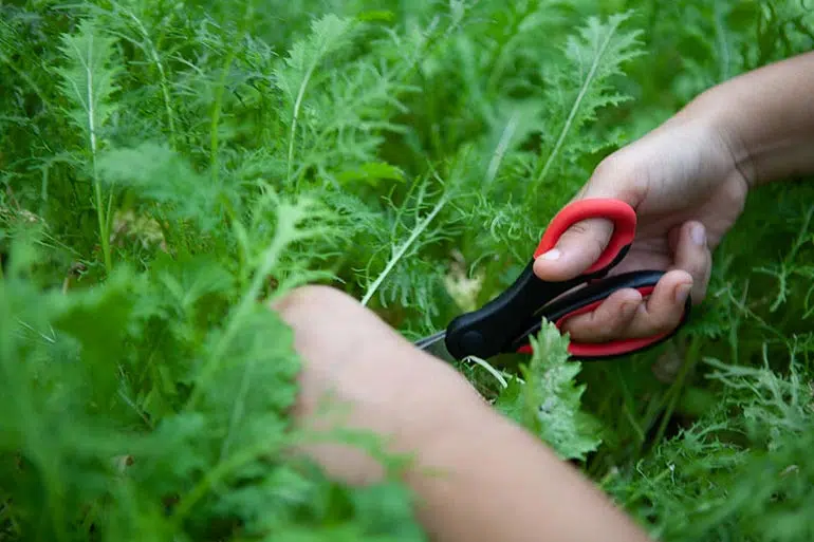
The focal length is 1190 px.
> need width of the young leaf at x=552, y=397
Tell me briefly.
1.3 inches wide.
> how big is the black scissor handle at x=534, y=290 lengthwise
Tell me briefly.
Probably 4.0 inches.
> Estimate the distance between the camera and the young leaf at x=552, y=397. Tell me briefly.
About 17.9 inches from the camera.
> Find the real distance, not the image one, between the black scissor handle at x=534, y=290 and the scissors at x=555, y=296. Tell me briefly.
0.5 inches
